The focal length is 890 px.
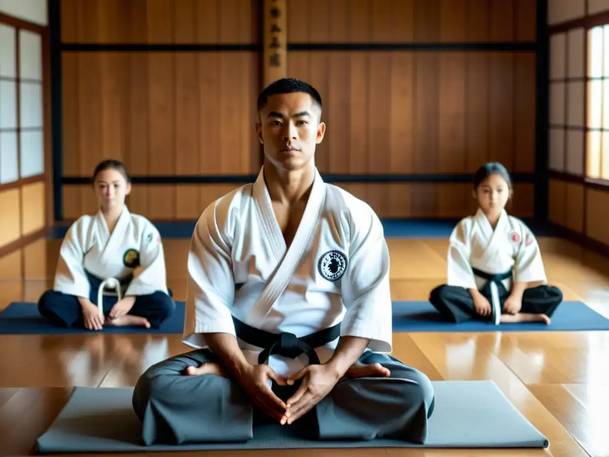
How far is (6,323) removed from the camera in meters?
4.28

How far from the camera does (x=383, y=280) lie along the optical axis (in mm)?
2709

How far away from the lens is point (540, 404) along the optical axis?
10.1ft

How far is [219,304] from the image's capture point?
104 inches

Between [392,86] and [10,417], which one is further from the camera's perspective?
[392,86]

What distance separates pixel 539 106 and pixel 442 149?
100 cm

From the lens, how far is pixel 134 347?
3873 mm

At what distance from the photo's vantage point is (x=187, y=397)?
2.60 metres

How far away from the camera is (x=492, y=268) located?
4434 mm

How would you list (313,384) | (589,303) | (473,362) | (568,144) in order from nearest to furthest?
(313,384), (473,362), (589,303), (568,144)

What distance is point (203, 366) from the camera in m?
2.68

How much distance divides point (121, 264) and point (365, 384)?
1.99 m

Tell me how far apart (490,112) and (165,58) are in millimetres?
3098

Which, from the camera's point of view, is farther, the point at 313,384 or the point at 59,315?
the point at 59,315

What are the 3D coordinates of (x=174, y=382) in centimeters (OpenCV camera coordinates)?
(-38, 45, 260)

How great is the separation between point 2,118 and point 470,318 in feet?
13.1

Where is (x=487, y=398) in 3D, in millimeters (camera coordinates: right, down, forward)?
(620, 577, 3010)

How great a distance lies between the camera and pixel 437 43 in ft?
27.2

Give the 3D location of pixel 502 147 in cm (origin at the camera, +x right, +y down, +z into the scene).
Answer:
(188, -77, 845)

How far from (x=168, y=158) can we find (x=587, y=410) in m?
5.89

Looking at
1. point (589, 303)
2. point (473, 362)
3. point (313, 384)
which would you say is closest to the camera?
point (313, 384)

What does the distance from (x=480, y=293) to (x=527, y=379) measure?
3.62ft

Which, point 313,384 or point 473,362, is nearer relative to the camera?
point 313,384
